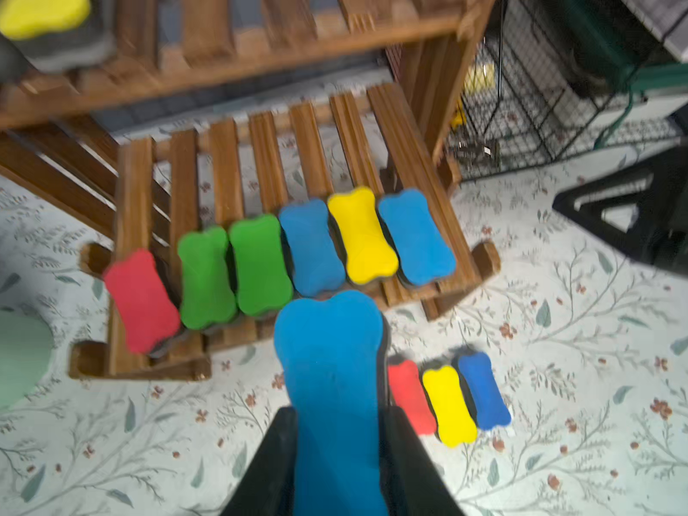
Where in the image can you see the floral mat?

column 571, row 290

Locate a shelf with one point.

column 268, row 147

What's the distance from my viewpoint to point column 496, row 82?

The camera depth at point column 496, row 82 is 49.1cm.

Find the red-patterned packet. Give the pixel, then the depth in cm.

I don't see any red-patterned packet in this image.

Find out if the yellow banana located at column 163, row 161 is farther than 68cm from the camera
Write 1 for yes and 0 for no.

I don't see the yellow banana anywhere in the frame.

